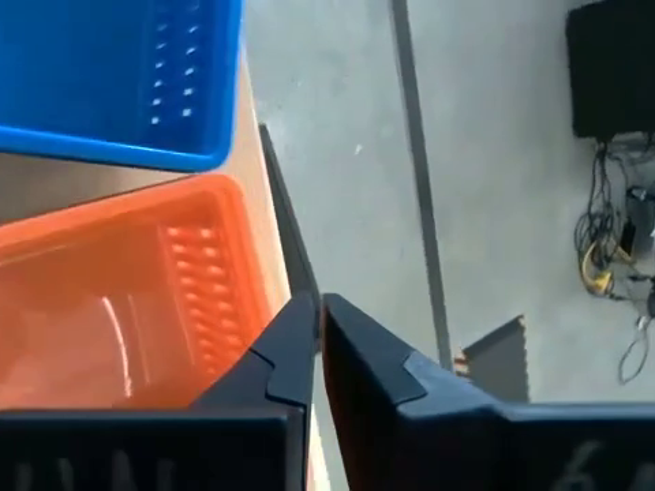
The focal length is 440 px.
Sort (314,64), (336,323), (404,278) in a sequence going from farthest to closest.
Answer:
1. (404,278)
2. (314,64)
3. (336,323)

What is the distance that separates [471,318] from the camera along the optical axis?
72.48 inches

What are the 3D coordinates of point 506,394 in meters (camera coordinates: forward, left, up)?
(2.035, -0.781, -0.655)

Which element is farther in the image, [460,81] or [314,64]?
[460,81]

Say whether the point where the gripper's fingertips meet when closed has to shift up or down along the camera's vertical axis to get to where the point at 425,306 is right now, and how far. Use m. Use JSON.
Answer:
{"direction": "down", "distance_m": 0.204}

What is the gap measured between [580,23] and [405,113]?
957 mm

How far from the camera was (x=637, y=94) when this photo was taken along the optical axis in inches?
71.14

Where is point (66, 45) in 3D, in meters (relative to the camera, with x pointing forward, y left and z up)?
(0.189, 0.116, 0.089)

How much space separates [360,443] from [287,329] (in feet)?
0.08

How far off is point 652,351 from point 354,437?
10.940 feet

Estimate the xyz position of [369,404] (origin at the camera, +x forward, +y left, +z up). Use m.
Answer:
(0.073, -0.007, -0.026)

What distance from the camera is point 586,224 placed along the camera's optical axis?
7.194 feet

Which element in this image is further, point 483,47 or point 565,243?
point 565,243

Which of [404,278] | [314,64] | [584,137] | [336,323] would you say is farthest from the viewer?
[584,137]

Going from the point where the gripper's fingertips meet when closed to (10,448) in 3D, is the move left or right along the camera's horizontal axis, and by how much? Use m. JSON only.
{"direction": "left", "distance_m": 0.025}

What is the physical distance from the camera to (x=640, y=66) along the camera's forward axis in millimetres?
1784

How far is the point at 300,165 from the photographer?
1.33 metres

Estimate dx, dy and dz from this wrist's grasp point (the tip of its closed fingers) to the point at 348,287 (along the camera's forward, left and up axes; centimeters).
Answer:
(136.4, -6.5, -11.6)

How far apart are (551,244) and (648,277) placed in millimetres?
503

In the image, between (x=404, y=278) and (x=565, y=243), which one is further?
(x=565, y=243)

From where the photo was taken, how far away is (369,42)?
144.6 centimetres

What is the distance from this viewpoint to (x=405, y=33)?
5.023 ft

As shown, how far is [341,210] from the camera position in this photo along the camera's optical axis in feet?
4.70

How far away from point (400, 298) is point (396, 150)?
509mm

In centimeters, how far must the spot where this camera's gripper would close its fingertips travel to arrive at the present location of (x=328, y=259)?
130.7

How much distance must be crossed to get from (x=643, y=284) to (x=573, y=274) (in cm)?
32.9

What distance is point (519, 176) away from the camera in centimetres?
193.9
